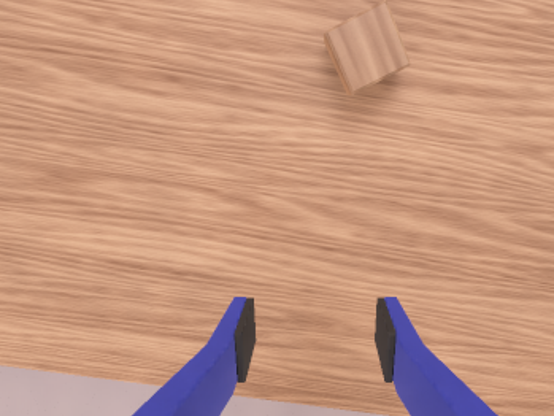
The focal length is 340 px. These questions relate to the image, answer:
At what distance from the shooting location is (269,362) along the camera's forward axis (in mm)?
238

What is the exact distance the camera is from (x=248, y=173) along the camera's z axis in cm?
20.0

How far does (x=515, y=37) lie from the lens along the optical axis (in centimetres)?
15.9

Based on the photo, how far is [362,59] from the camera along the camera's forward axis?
14.6cm

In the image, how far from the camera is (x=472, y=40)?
162mm

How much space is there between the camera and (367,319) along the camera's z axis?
8.63 inches

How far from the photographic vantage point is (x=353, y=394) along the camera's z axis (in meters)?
0.239

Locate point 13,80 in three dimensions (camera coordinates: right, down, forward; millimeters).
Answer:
(-138, -68, 201)

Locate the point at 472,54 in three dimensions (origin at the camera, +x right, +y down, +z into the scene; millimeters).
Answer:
(102, -80, 164)

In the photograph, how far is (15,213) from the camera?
226mm

